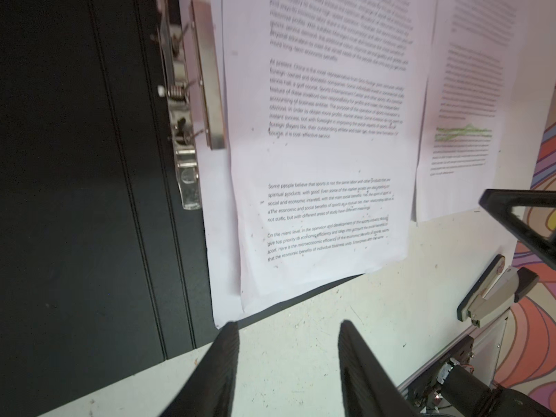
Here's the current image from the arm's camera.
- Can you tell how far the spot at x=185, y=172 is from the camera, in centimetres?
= 15.1
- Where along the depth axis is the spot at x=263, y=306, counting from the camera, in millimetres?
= 206
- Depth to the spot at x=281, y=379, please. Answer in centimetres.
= 24.1
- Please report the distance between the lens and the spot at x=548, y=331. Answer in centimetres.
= 51.5
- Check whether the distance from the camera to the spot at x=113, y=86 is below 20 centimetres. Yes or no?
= yes
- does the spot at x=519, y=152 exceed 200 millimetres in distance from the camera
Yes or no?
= yes
